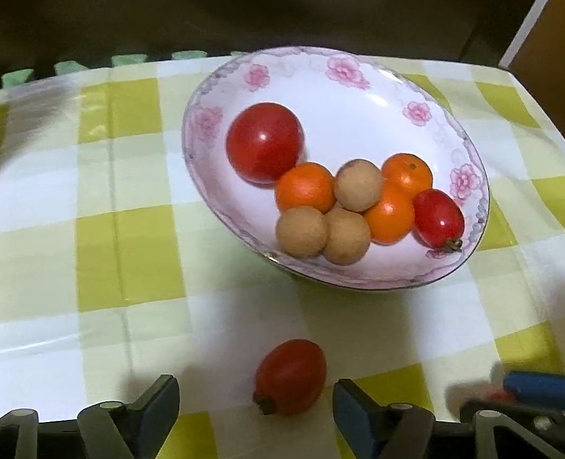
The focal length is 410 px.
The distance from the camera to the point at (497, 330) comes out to 21.8 centimeters.
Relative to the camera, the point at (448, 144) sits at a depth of 25.7 centimeters.
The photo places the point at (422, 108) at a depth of 26.8 centimeters.
